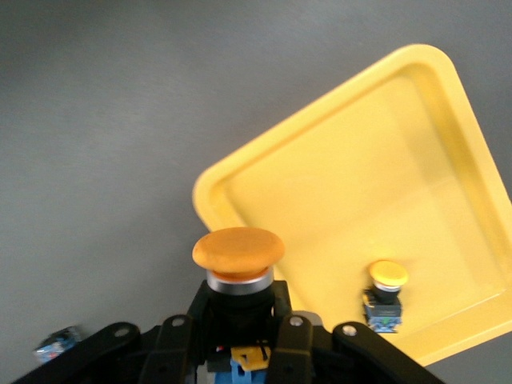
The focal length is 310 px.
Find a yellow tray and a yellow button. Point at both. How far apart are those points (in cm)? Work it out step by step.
Yellow tray: pixel (381, 171), depth ~ 31.8 cm
Yellow button: pixel (386, 272), depth ~ 33.4 cm
Offset in the image plane ~ 10.9 cm
Depth offset = 33.4 - 31.8 = 1.6 cm
Total distance = sqrt(offset in the image plane**2 + depth offset**2) = sqrt(10.9**2 + 1.6**2) = 11.0 cm
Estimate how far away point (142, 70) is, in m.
0.298
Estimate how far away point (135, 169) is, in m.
0.331
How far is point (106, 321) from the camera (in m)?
0.399
